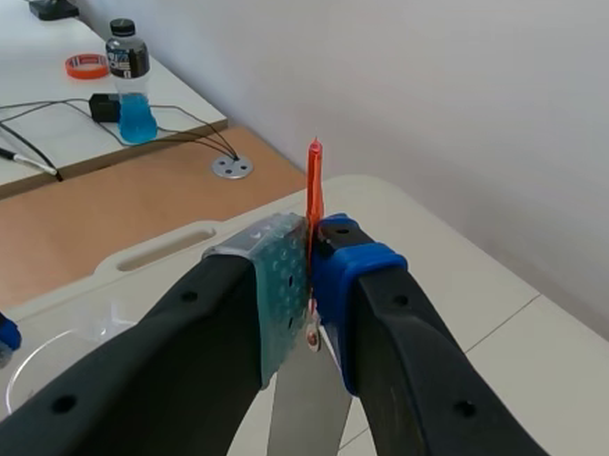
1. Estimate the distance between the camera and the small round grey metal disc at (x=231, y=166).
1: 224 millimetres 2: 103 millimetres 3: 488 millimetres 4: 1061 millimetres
4
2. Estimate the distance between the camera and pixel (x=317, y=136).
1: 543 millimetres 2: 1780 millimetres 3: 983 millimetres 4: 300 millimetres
3
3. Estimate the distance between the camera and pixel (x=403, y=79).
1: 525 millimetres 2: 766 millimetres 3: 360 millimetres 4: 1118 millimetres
2
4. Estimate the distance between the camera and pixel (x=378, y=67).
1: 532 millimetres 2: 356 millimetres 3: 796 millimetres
3
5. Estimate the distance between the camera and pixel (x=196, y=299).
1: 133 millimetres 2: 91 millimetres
2
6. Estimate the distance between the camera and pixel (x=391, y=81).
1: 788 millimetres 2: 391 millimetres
1
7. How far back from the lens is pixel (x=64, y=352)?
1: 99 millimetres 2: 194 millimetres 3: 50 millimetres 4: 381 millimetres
4
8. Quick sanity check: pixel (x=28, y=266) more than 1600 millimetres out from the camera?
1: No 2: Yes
1
